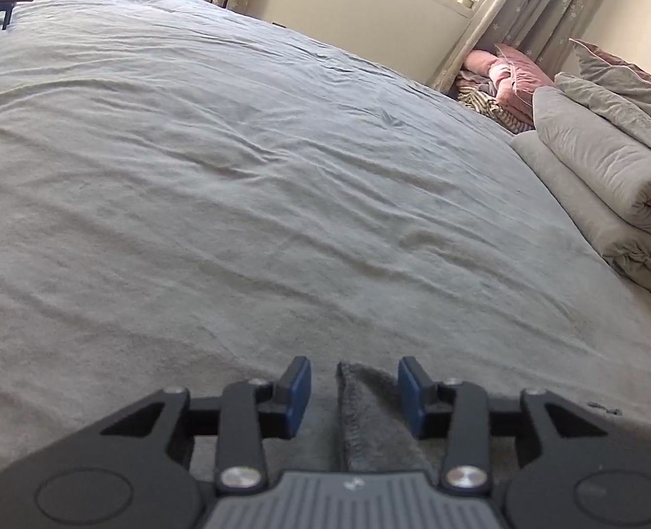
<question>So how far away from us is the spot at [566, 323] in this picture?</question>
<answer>Roughly 33.0 cm</answer>
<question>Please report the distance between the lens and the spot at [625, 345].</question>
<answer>Roughly 35.2 cm</answer>
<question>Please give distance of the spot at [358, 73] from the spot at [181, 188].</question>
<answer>Roughly 74.8 cm</answer>
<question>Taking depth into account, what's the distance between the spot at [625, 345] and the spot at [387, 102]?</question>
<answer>Roughly 60.0 cm</answer>
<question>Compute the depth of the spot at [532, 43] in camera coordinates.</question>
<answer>Roughly 175.5 cm</answer>
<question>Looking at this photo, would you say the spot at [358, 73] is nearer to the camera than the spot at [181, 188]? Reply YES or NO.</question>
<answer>NO</answer>
